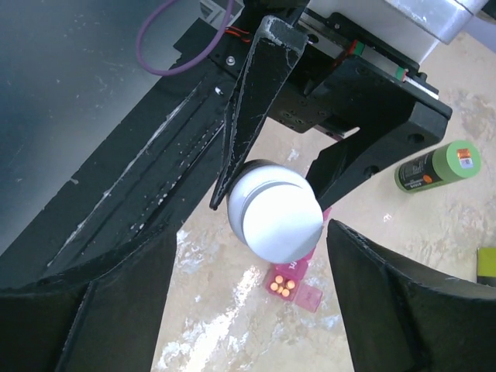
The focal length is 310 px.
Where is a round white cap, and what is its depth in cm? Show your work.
Pixel: (283, 220)
Endpoints: (246, 242), (319, 206)
Size in pixels = √((319 - 246)² + (242 - 206)²) = 81 px
Real size ≈ 3.8 cm
Distance from the camera = focal length · real size / size in pixels = 310 · 3.8 / 81 = 14.5 cm
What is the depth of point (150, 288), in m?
0.11
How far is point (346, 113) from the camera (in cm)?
17.4
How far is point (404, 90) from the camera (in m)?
0.14
